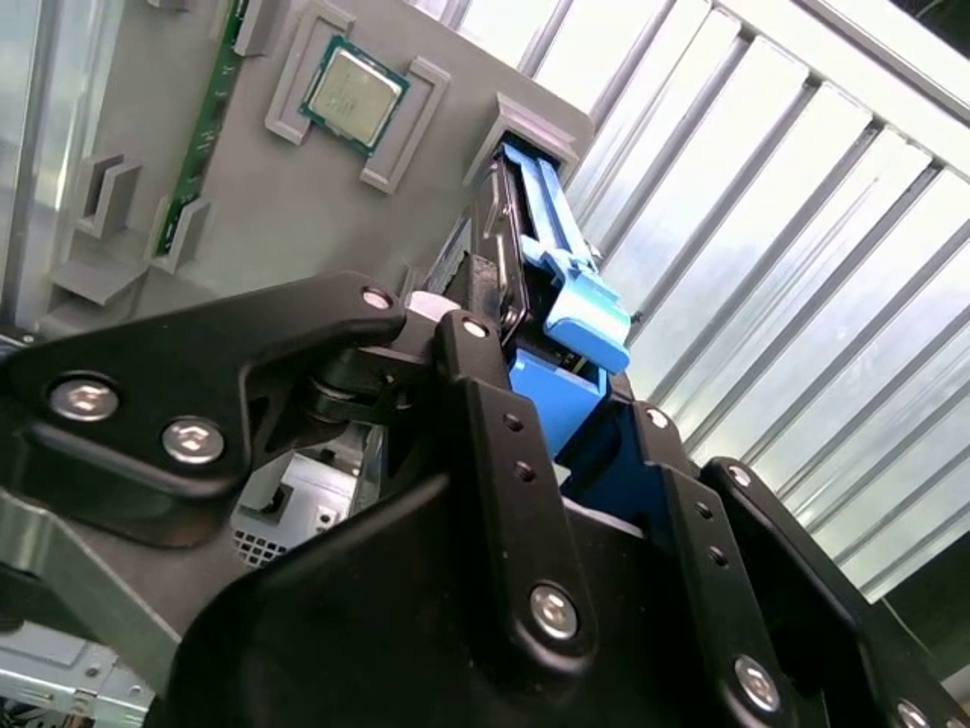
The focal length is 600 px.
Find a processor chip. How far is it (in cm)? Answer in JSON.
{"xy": [355, 94], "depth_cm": 26.1}
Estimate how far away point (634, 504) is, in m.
0.104
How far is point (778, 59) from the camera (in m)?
0.273
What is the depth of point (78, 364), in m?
0.068
